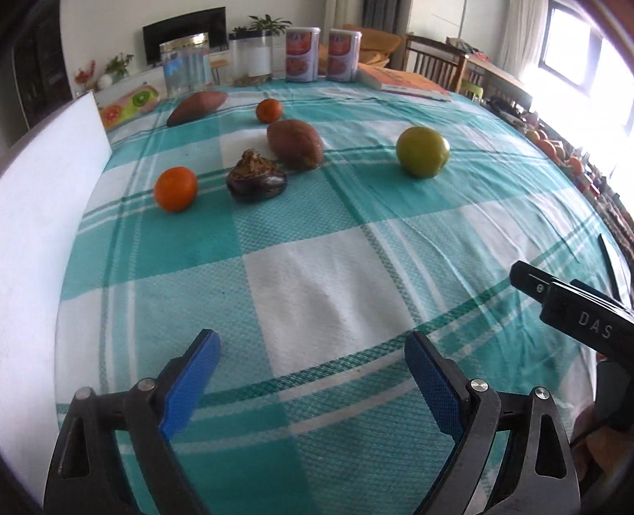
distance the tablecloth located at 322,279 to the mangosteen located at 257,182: 7.4 cm
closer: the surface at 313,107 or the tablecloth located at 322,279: the tablecloth located at 322,279
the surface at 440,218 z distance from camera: 17.8 cm
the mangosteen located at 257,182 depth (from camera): 15.3 cm
